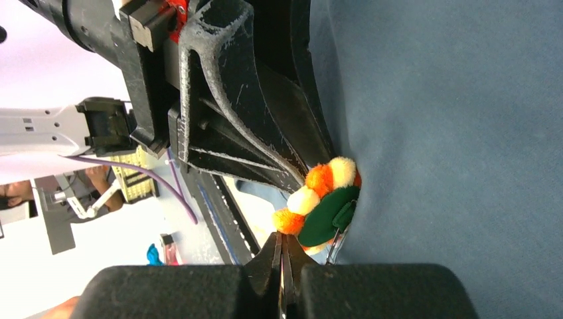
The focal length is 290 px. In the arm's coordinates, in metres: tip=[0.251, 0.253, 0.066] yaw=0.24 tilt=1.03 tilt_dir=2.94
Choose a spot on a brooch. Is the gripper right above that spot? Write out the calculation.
Brooch: pixel (325, 199)
Where the gripper would land: (355, 205)
Gap right in the picture: about 0.011 m (measured in the arm's xy plane; from this camera angle, the point appears left of the landing spot)
Gap up in the picture: about 0.018 m
Picture right, in the arm's axes = (cos(yaw), sin(yaw)) = (cos(0.24), sin(0.24)) = (0.971, 0.238)
Picture up, in the arm's axes = (-sin(yaw), cos(yaw)) = (-0.238, 0.971)
Move = gap right * picture right + gap up * picture up = 0.011 * (0.971, 0.238) + 0.018 * (-0.238, 0.971) = (0.006, 0.020) m
Goal = tip + move = (0.251, 0.253) + (0.006, 0.020) = (0.257, 0.273) m
Distance to move = sqrt(0.006^2 + 0.020^2) = 0.021 m
Lined up (within 0.02 m)? 0.021 >= 0.02, so no
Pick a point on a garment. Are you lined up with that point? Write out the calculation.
Garment: pixel (451, 133)
Where the gripper would land: (355, 205)
Gap right in the picture: about 0.048 m
Gap up in the picture: about 0.055 m
Picture right, in the arm's axes = (cos(yaw), sin(yaw)) = (cos(0.24), sin(0.24)) = (0.971, 0.238)
Picture up, in the arm's axes = (-sin(yaw), cos(yaw)) = (-0.238, 0.971)
Move = gap right * picture right + gap up * picture up = 0.048 * (0.971, 0.238) + 0.055 * (-0.238, 0.971) = (0.034, 0.065) m
Goal = tip + move = (0.251, 0.253) + (0.034, 0.065) = (0.285, 0.318) m
Distance to move = sqrt(0.034^2 + 0.065^2) = 0.073 m
Lined up (within 0.02 m)? 0.073 >= 0.02, so no
